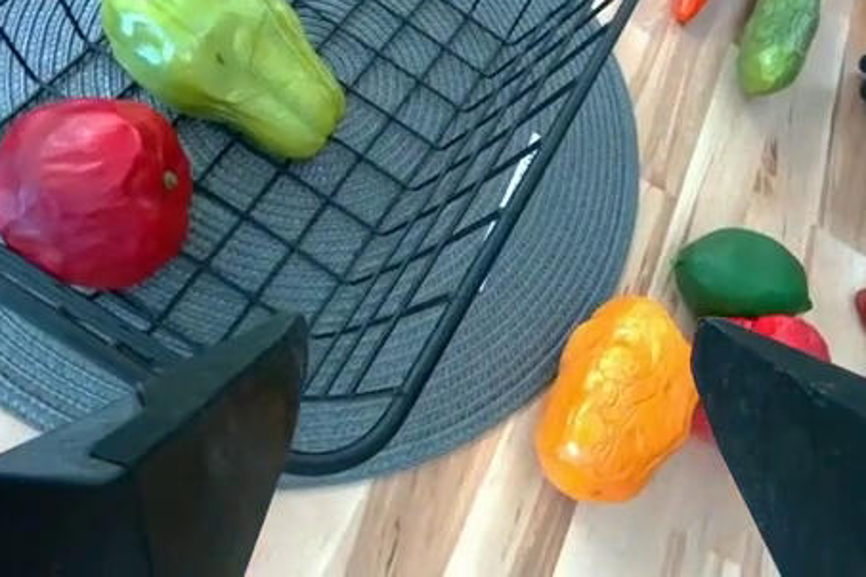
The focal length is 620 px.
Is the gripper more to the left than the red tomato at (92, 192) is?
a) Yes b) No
b) No
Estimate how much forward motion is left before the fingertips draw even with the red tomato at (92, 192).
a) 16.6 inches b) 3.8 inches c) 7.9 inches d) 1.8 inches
b) 3.8 inches
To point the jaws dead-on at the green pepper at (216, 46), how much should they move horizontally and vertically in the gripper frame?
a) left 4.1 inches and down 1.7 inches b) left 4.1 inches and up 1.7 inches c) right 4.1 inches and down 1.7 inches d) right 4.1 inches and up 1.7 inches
b) left 4.1 inches and up 1.7 inches
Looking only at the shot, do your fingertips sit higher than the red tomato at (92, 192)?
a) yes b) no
b) no
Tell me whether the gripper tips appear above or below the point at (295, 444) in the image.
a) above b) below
a) above
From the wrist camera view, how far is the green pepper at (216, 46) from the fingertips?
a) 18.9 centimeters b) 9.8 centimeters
a) 18.9 centimeters
